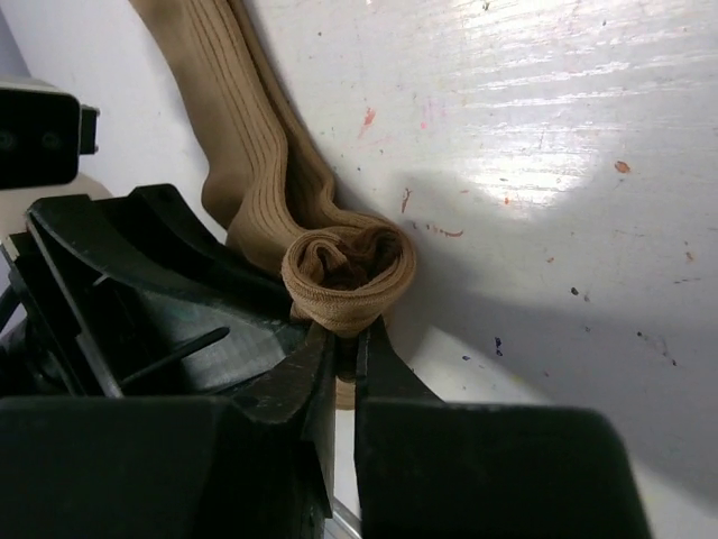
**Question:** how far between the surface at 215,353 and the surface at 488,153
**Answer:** Approx. 11.9 cm.

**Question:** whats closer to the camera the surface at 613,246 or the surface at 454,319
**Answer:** The surface at 613,246.

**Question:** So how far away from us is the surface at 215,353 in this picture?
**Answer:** Approx. 16.4 cm.

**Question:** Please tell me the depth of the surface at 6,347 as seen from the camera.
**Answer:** Approx. 21.1 cm.

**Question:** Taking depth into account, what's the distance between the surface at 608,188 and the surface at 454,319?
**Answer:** Approx. 6.4 cm.

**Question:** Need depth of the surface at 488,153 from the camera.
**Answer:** Approx. 10.8 cm.

